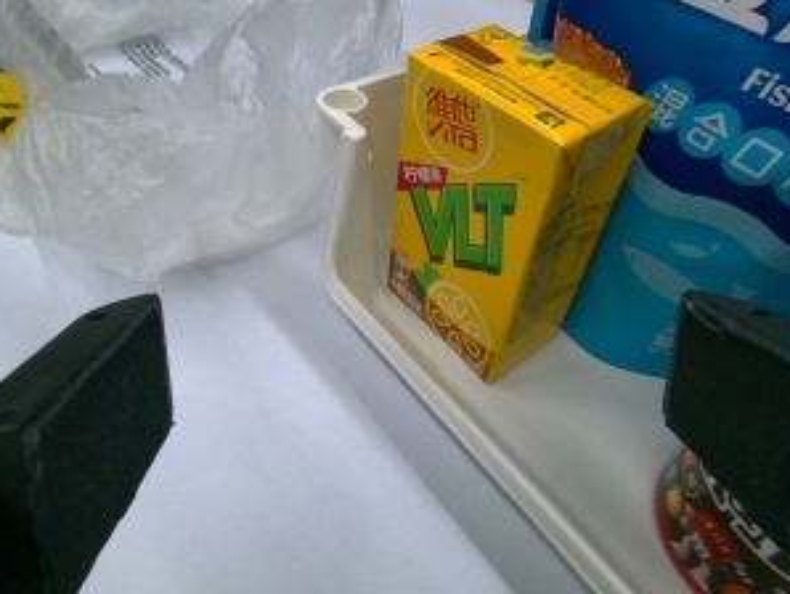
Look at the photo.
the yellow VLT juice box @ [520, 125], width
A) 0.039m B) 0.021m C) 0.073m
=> C
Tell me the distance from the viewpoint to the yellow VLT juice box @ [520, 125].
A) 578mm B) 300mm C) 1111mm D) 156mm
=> D
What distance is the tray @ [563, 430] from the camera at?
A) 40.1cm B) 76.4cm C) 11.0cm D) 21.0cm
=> D
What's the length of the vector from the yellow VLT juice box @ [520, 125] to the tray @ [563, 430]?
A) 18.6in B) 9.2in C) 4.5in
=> C
